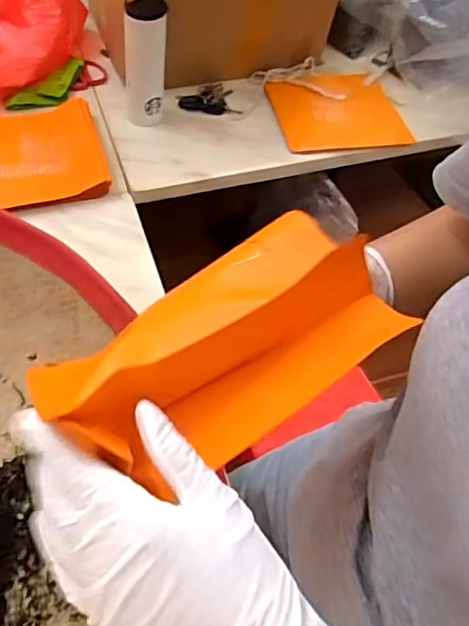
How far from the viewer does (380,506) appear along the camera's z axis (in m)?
0.358

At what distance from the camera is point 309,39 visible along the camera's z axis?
3.528 feet

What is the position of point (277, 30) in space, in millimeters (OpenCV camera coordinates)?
(82, -577, 1029)

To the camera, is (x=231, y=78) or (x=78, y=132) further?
(x=231, y=78)

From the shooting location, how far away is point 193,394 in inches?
12.76

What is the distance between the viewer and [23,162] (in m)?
0.844

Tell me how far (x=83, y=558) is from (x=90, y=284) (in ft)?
1.431

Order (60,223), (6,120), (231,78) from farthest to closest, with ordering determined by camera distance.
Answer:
(231,78), (6,120), (60,223)

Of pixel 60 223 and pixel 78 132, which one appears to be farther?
pixel 78 132

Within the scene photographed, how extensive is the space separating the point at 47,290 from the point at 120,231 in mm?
186

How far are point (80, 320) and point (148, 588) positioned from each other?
47.4cm

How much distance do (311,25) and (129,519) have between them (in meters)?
1.077

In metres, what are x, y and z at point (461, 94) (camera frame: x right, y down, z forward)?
(0.425, -0.429, 1.034)

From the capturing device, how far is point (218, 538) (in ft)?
0.833

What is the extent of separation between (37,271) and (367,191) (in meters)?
1.477

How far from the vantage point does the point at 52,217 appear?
0.807 meters

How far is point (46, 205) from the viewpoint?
808mm

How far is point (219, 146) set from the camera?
37.33 inches

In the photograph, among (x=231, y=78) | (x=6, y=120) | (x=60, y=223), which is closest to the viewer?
(x=60, y=223)

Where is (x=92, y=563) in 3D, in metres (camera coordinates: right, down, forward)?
(-0.066, 0.109, 0.253)

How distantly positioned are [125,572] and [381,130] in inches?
37.80

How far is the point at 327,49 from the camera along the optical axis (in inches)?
44.03
